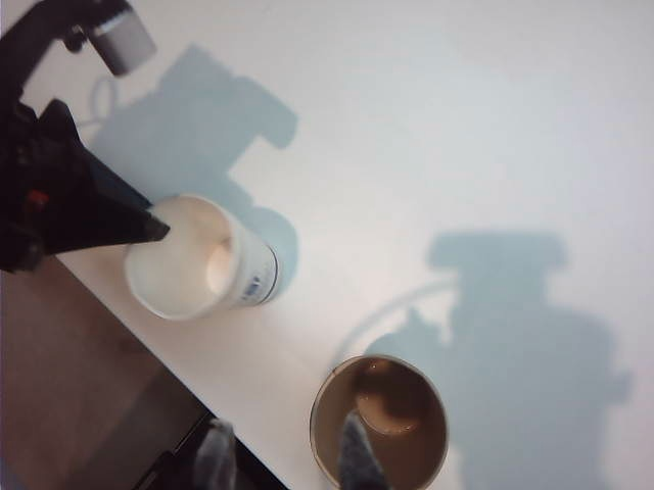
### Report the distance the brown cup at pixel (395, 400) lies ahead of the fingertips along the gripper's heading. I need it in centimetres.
16.1cm

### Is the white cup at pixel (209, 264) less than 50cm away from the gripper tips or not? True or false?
true

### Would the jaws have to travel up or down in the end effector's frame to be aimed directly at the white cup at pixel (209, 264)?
down

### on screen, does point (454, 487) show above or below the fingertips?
below

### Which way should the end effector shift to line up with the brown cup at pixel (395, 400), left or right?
right

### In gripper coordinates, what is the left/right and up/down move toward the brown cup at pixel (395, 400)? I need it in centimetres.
right: 5.0cm and down: 18.5cm

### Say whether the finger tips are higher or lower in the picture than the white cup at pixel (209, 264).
lower

